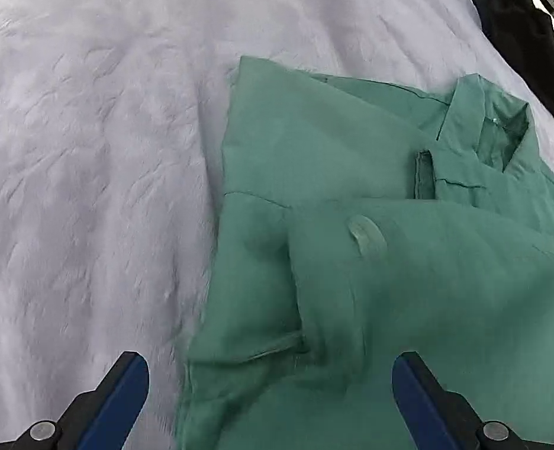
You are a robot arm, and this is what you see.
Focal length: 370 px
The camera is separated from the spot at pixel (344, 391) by 7.5 inches.
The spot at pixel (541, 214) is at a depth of 13.9 inches.
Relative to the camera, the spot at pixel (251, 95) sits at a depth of 10.0 inches.
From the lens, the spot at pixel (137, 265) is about 7.5 inches away.
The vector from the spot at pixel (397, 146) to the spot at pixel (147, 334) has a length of 9.4 inches.
